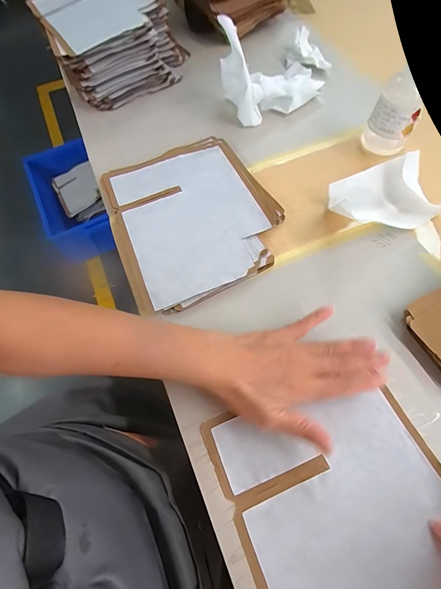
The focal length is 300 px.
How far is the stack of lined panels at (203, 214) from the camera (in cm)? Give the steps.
Edges: (122, 264), (282, 207)
True span ≈ 24.1 cm
Span in pixels = √((282 - 122)² + (264 - 207)²) = 170 px
Distance = focal length · true span / span in pixels = 300 · 24.1 / 170 = 42.5 cm
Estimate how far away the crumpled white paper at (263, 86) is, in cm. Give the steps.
Edges: (220, 65), (330, 65)
True span ≈ 18.8 cm
Span in pixels = 330 - 220 = 110 px
Distance = focal length · true span / span in pixels = 300 · 18.8 / 110 = 51.3 cm
